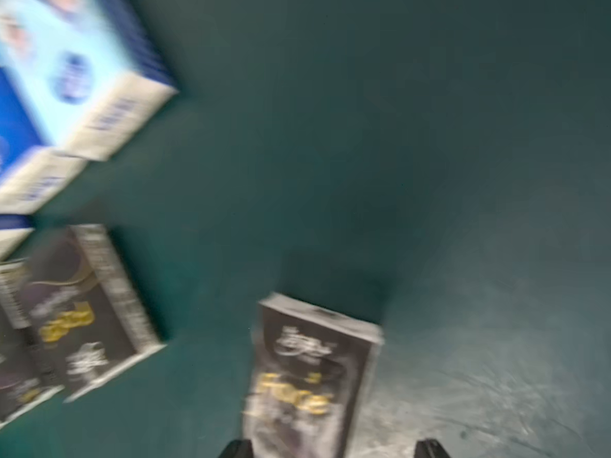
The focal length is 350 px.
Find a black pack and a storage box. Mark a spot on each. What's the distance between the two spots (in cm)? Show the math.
Black pack: pixel (315, 348), depth: about 12.8 cm
Storage box: pixel (91, 78), depth: about 13.7 cm
Offset in the image plane: about 13.2 cm
Depth offset = 13.7 - 12.8 = 0.9 cm
Straight-line distance = sqrt(offset in the image plane^2 + depth offset^2) = sqrt(13.2^2 + 0.9^2) = 13.2 cm
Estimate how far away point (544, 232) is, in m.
0.13
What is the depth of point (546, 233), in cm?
13.2
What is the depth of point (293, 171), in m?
0.15
